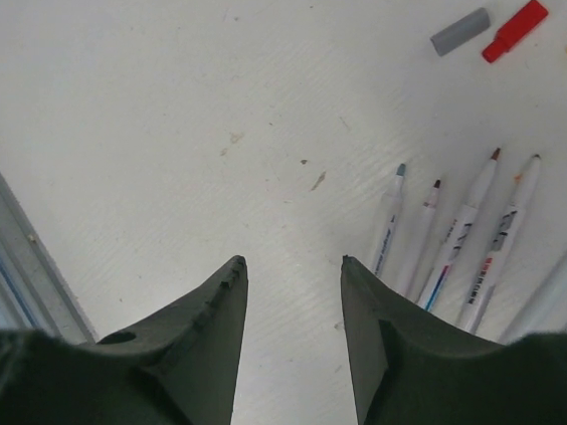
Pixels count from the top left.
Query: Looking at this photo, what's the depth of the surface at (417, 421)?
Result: 6.2 cm.
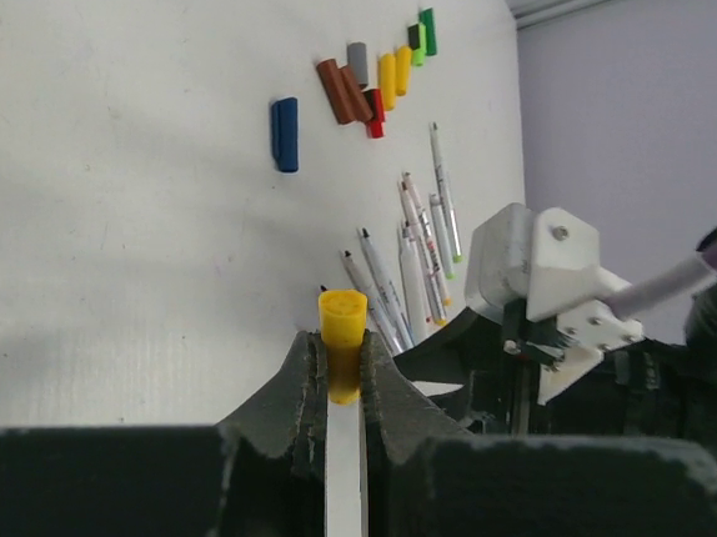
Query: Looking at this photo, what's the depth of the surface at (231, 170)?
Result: 24.6 cm.
